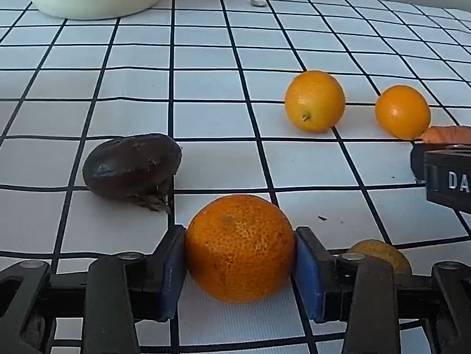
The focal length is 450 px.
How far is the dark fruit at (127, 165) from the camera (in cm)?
19.4
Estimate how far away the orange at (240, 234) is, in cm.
14.9
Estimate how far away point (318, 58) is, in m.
0.337
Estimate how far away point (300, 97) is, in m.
0.238
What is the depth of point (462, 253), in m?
0.183
